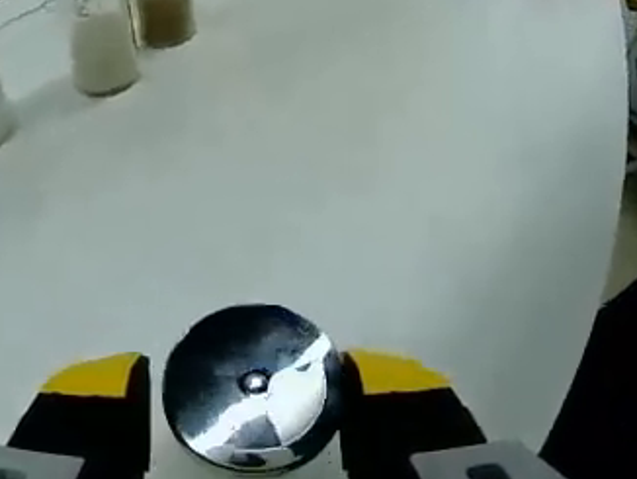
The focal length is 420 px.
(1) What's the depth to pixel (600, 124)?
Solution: In camera coordinates, pixel (600, 124) has a depth of 0.347 meters.
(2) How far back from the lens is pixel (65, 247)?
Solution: Pixel (65, 247) sits 0.191 meters from the camera.
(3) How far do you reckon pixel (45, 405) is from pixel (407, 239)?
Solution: Between pixel (45, 405) and pixel (407, 239), the distance is 0.196 meters.
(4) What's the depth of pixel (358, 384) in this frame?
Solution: From the lens, pixel (358, 384) is about 0.095 meters away.
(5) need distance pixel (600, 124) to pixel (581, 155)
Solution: The distance from pixel (600, 124) to pixel (581, 155) is 0.088 meters.
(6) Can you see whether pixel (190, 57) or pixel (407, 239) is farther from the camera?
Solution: Of pixel (190, 57) and pixel (407, 239), the one sitting further away is pixel (190, 57).
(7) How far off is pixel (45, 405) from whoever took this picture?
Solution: The depth of pixel (45, 405) is 0.070 meters.
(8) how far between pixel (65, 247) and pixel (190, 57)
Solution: A straight line from pixel (65, 247) to pixel (190, 57) would be 0.197 meters long.
